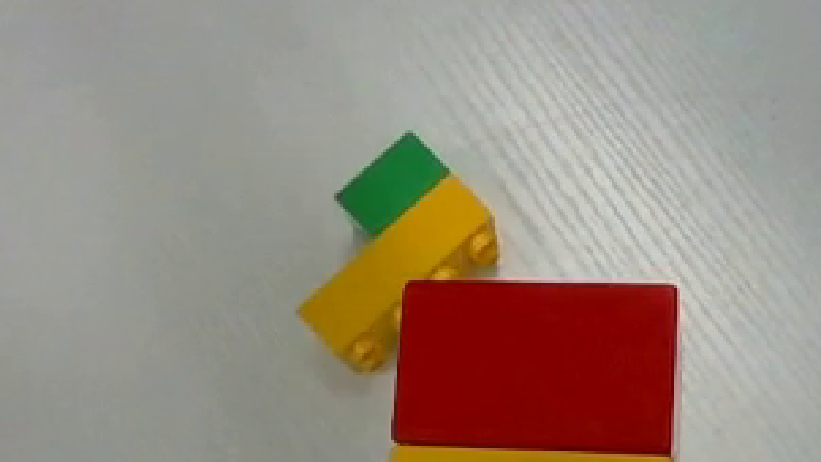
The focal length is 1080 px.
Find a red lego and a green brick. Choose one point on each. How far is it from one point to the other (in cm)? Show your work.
Red lego: at (509, 365), depth ~ 12.0 cm
Green brick: at (381, 191), depth ~ 32.6 cm
Offset in the image plane ~ 6.7 cm
Depth offset = 32.6 - 12.0 = 20.6 cm
Distance = sqrt(offset in the image plane**2 + depth offset**2) = sqrt(6.7**2 + 20.6**2) = 21.7 cm
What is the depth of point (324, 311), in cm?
31.8
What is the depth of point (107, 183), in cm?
36.1
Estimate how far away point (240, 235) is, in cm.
35.5
